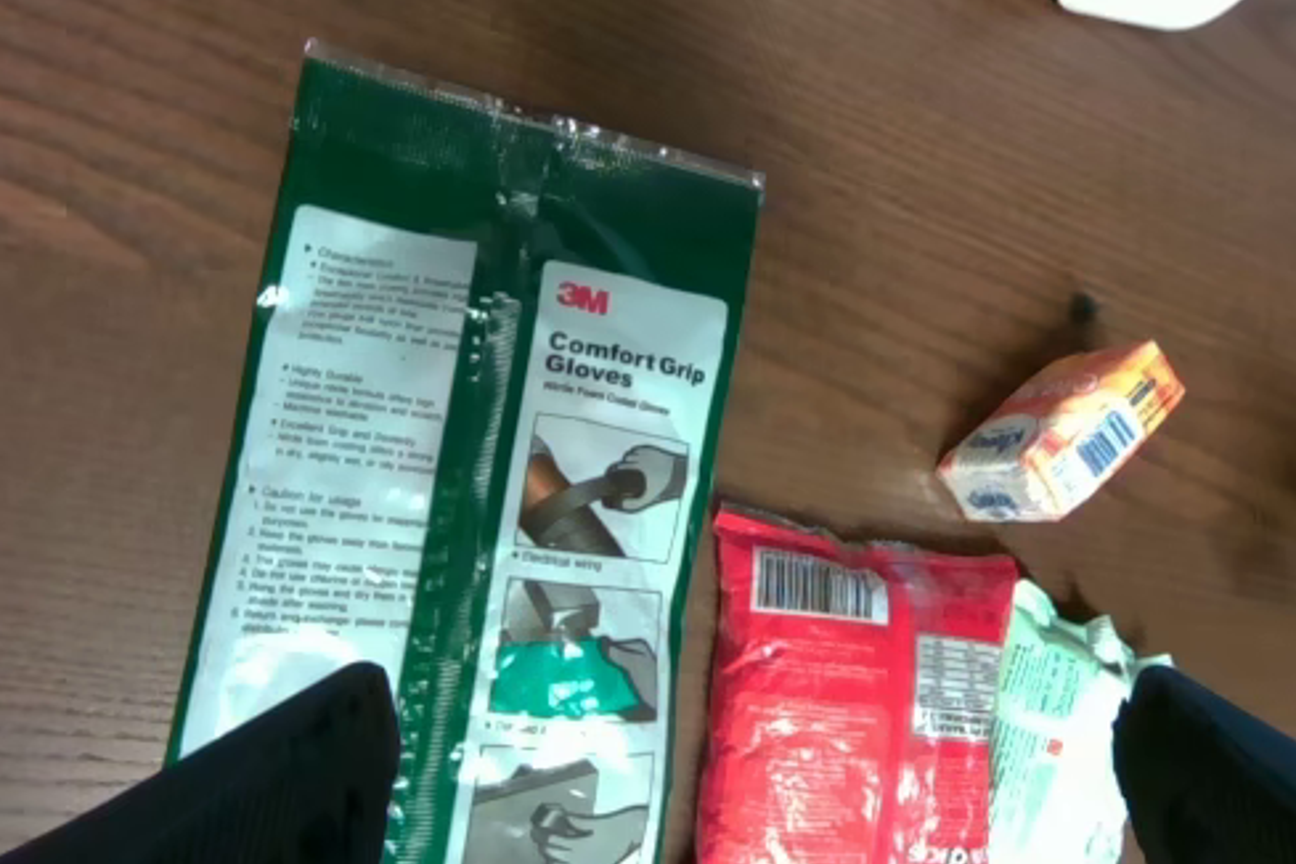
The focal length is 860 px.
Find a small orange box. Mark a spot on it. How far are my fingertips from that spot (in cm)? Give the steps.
Where the fingertips would meet: at (741, 715), depth ≈ 9.5 cm
Small orange box: at (1058, 435), depth ≈ 27.6 cm
Forward = object depth − fingertip depth = 27.6 − 9.5 = 18.1 cm
Right of the fingertips ≈ 10.0 cm
Down from the fingertips ≈ -2.6 cm
Straight-line distance = √(forward² + right² + down²) = √(18.1² + 10.0² + (-2.6)²) = 20.8 cm
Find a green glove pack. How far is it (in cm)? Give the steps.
Location: (507, 271)
Opposite edges: (230, 440), (699, 530)
Size in the image = √((699 − 230)² + (530 − 440)²) = 478 px
True size ≈ 13.4 cm
Distance = focal length × true size / size in the image = 860 × 13.4 / 478 = 24.1 cm
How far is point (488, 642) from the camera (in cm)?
24.4
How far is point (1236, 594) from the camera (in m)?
0.371
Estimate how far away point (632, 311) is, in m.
0.268
